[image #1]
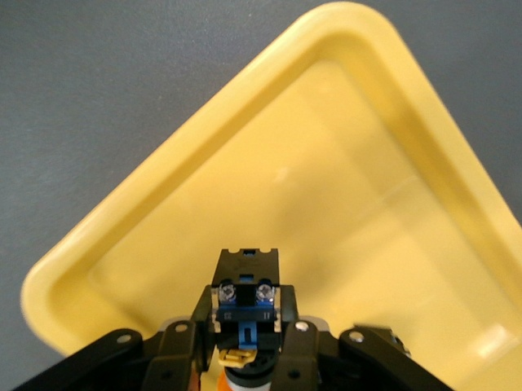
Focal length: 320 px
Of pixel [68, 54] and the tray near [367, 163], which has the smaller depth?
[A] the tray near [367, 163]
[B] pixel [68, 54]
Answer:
B
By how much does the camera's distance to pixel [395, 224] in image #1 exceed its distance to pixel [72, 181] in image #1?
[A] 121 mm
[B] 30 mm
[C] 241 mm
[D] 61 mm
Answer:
B
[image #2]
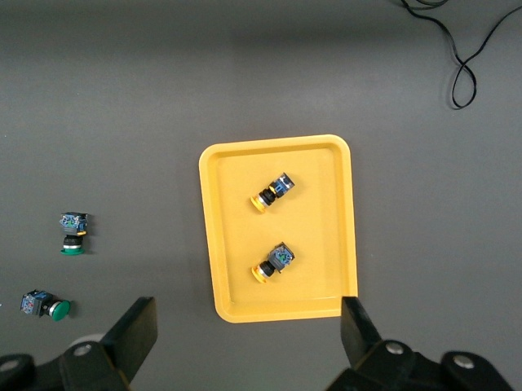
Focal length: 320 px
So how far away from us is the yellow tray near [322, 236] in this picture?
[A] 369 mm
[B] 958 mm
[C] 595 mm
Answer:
C
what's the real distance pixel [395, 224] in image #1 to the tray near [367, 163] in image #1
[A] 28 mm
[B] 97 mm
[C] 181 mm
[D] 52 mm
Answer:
D
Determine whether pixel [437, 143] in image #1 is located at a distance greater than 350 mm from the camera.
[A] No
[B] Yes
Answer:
A
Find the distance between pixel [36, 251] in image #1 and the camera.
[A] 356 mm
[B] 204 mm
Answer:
B
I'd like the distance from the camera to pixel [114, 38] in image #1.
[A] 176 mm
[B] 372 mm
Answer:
A
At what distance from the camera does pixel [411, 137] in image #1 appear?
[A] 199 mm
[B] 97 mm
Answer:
A
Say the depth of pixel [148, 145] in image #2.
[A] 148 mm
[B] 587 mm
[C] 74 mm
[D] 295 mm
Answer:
B
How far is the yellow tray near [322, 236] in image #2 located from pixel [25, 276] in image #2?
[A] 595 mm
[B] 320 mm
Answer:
A
